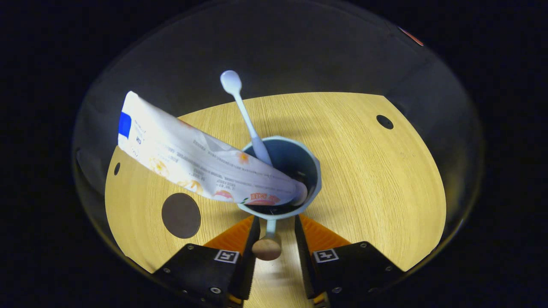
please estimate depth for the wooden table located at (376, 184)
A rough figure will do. 8 in.
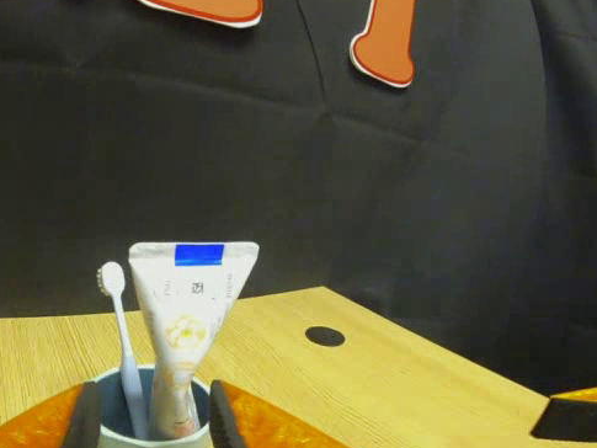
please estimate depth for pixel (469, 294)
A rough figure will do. 40 in.
